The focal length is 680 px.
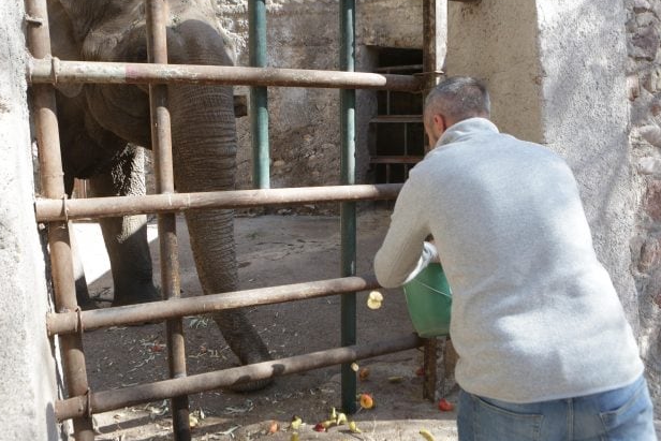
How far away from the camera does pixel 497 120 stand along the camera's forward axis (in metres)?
2.99

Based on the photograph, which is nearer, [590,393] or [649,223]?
[590,393]

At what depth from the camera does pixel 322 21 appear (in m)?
8.99

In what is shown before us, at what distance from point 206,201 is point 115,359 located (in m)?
1.97

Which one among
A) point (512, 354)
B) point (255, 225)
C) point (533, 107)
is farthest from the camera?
point (255, 225)

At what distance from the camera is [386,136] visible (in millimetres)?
9350

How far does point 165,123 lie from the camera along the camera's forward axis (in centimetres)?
236

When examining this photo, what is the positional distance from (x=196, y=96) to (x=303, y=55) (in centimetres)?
608

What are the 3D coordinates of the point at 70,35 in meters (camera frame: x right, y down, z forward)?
(-1.66, -1.17, 4.28)

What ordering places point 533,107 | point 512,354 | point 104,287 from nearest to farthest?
point 512,354
point 533,107
point 104,287

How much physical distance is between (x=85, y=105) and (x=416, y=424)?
131 inches

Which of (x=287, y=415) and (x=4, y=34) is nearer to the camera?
(x=4, y=34)

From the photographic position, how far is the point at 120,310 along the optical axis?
2246 mm

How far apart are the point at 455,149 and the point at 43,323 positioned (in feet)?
4.36

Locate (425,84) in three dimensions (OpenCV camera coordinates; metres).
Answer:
(0.40, -0.58, 2.86)

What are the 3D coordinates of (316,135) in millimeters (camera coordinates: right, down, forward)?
(-198, -1155, 9208)

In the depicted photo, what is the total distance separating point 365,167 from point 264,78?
6.66 metres

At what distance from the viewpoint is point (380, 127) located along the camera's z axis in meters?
9.32

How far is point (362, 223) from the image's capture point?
7.86 metres

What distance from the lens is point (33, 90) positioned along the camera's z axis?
212 cm

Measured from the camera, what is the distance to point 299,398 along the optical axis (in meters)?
3.20

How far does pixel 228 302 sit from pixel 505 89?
1.49m

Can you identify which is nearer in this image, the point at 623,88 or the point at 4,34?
the point at 4,34
